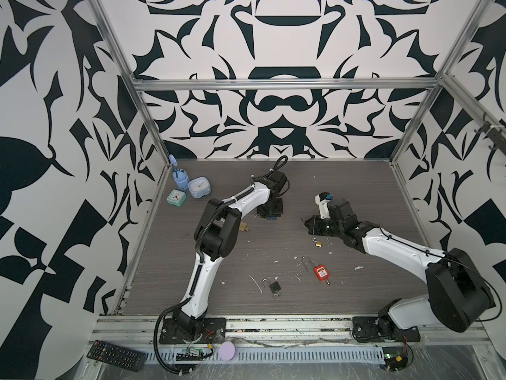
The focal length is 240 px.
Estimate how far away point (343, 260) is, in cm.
90.8
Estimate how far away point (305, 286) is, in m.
0.851
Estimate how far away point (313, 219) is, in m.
0.789
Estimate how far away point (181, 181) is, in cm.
108.0
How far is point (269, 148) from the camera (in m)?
1.235
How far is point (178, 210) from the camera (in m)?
1.048
